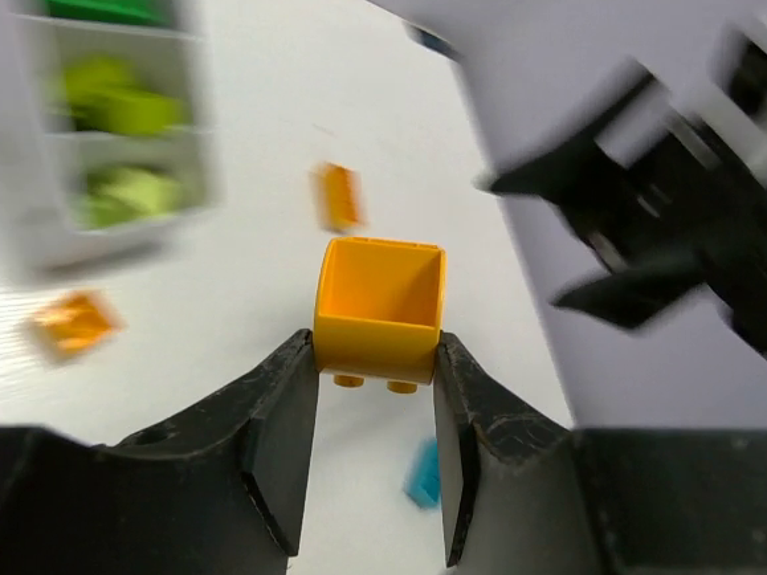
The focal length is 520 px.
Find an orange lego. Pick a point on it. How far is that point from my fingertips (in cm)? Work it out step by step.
Where the fingertips would meet: pixel (376, 343), depth: about 14.9 cm
Orange lego: pixel (74, 322), depth: about 32.3 cm
Ahead = object depth - fingertip depth = 32.3 - 14.9 = 17.4 cm
Right of the fingertips: about -19.5 cm
Down from the fingertips: about 0.7 cm
Distance = sqrt(ahead^2 + right^2 + down^2) = sqrt(17.4^2 + (-19.5)^2 + 0.7^2) = 26.1 cm
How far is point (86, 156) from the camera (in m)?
0.28
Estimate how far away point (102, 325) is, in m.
0.33
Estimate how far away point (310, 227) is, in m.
0.50
